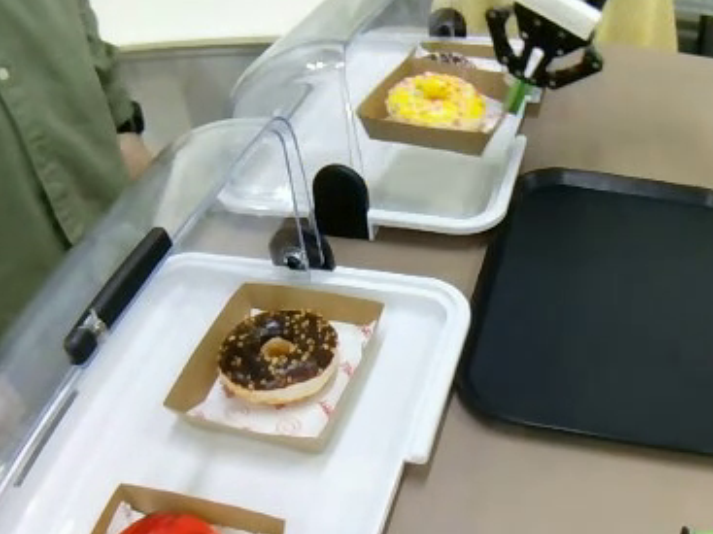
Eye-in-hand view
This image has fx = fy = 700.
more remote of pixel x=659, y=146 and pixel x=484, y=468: pixel x=659, y=146
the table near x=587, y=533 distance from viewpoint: 41 cm
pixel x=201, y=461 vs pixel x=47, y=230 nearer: pixel x=201, y=461
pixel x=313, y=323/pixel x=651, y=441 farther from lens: pixel x=313, y=323
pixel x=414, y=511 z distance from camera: 45 cm
